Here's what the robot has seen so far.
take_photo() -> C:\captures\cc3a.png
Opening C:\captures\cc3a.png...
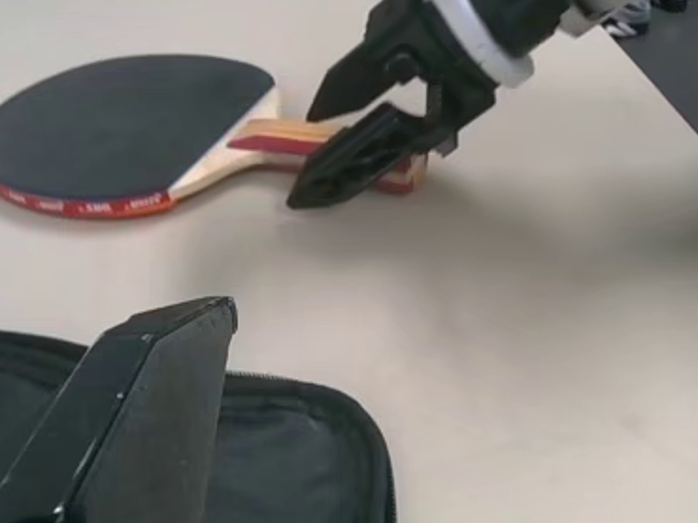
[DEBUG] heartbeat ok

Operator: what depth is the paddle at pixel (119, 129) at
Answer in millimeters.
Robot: 418 mm
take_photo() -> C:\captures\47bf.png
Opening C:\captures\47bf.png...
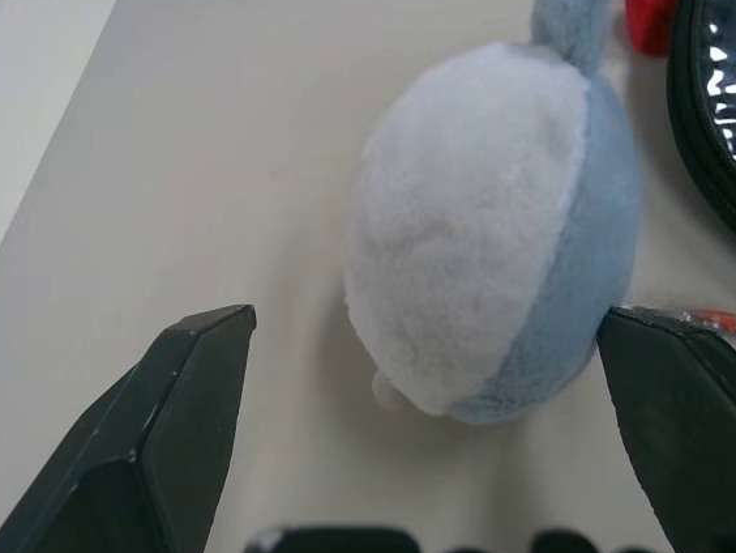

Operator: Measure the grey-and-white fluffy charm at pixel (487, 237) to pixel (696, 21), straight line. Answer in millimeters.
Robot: 121 mm
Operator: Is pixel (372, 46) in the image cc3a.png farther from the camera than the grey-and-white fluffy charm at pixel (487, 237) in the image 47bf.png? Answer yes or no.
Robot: Yes
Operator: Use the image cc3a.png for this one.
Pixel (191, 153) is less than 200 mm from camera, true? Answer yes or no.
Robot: No
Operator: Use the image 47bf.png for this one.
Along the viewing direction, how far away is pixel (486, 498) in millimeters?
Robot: 113 mm
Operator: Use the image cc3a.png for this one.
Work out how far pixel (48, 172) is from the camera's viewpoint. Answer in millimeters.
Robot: 389 mm
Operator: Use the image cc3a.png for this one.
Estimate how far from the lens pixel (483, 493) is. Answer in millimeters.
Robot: 241 mm
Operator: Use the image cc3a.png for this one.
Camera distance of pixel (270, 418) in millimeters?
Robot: 264 mm
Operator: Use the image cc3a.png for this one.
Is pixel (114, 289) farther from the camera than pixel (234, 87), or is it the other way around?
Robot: Pixel (234, 87)
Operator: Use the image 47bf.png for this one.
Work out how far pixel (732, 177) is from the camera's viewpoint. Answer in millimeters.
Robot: 133 mm
